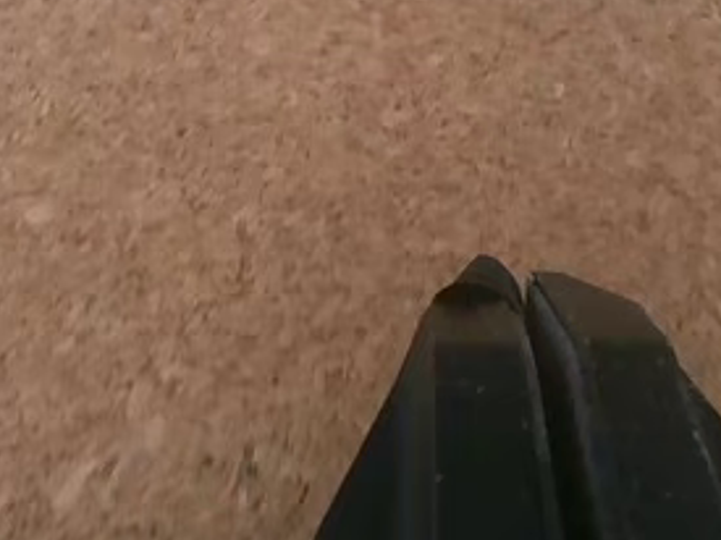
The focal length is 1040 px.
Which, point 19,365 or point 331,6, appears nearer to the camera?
point 19,365

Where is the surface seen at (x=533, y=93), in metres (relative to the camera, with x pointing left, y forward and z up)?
(-0.022, 0.130, 0.022)

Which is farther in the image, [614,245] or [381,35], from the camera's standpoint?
[381,35]

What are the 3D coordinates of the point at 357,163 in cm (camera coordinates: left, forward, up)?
(0.0, 12.5, 1.3)

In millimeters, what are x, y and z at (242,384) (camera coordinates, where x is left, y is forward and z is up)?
(12, 107, -12)

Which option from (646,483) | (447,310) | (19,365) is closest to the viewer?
(646,483)

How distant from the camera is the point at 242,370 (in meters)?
0.11

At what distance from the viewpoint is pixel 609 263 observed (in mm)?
113

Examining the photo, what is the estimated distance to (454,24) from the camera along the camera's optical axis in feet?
0.46

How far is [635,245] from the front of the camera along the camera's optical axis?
0.11 m

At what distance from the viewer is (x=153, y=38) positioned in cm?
14.3

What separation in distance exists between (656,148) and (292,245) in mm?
45

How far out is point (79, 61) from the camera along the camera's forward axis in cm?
14.1

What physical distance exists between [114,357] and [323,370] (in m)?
0.02

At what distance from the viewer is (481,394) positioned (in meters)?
0.08

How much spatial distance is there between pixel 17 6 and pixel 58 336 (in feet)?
0.20

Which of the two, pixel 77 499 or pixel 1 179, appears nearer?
pixel 77 499

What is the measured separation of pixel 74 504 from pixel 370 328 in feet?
0.11

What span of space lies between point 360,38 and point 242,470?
64 millimetres

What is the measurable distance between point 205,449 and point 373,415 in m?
0.02

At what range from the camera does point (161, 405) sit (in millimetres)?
107

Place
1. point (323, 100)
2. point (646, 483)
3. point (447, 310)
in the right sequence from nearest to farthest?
point (646, 483) → point (447, 310) → point (323, 100)

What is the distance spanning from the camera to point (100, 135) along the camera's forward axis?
0.13 metres
